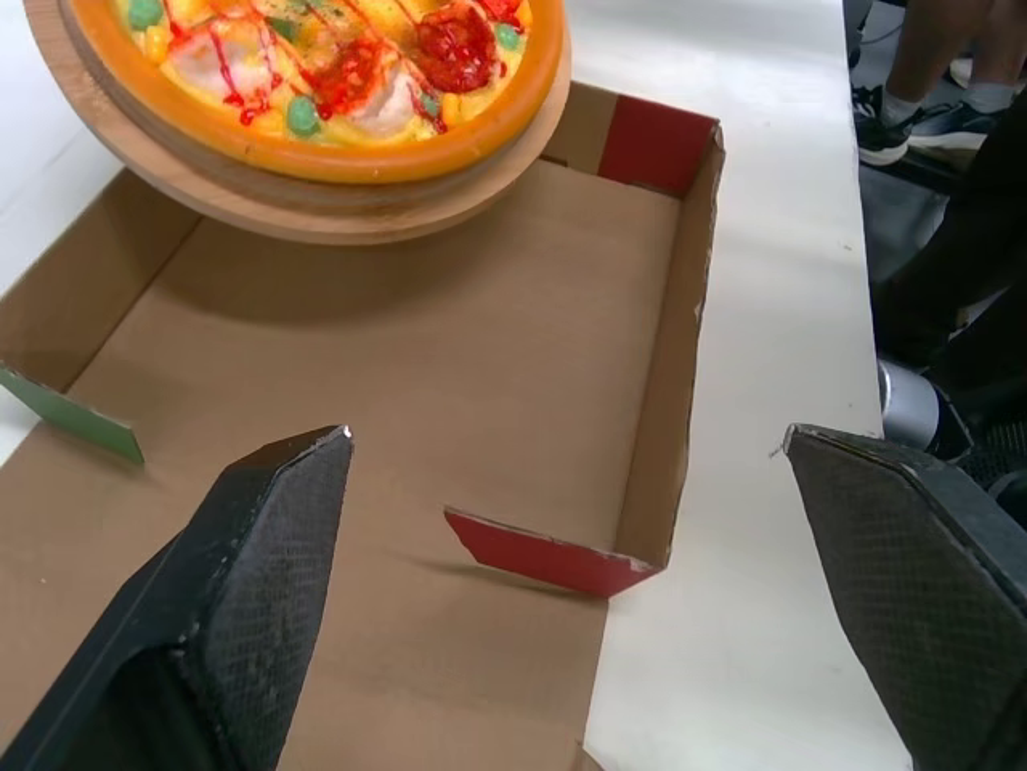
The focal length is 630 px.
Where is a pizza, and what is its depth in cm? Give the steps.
Pixel: (337, 73)
Edge pixels: (161, 74), (515, 74)
Apparent size = 515 - 161 = 354 px
Real size ≈ 12.0 cm
Distance from the camera = focal length * real size / apparent size = 630 * 12.0 / 354 = 21.4 cm
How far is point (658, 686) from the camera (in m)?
0.200
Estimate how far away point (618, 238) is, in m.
0.301
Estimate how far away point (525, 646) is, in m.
0.201
